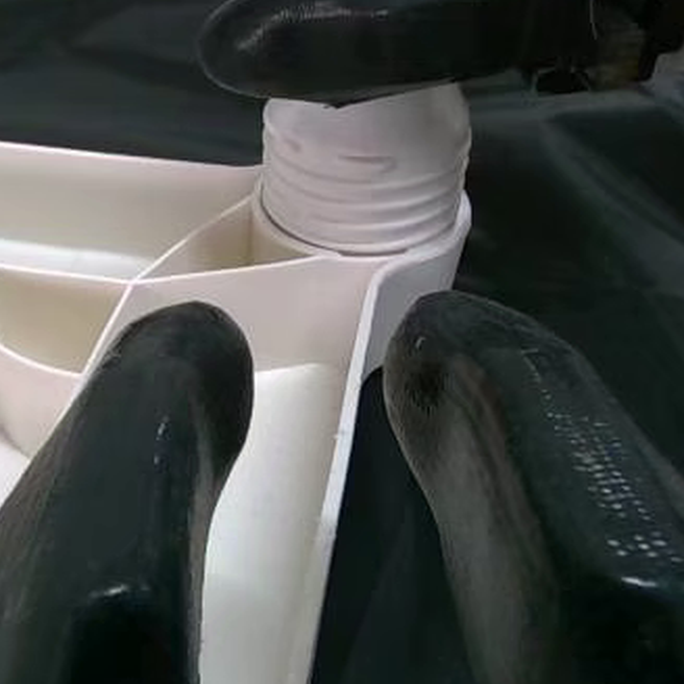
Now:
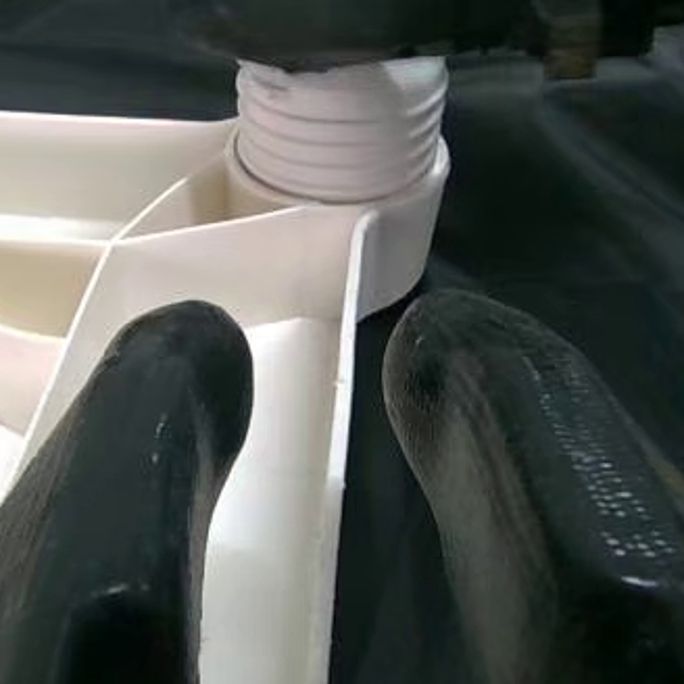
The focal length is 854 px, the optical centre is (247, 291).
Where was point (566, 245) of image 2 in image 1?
[564, 253]
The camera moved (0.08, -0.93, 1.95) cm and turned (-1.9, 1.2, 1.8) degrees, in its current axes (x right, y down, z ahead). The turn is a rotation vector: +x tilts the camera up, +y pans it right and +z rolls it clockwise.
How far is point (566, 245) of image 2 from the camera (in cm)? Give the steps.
Match in image 1: (564, 253)
Lens distortion: small
Corrected for the turn = (564, 253) rotated by (1.9, -1.2, -1.8) degrees = (543, 215)
Parallax in y = 215 - 245 = -30 px
Pixels from centre = 215 - 291 = -76 px
Depth = (focal length * move down - pixels from centre * move ahead) / parallax = (854 * (-0.93) - (-76) * 1.95) / (-30) = (-794.22 - (-148.2)) / (-30) = -646.02 / (-30) = 21.5 cm
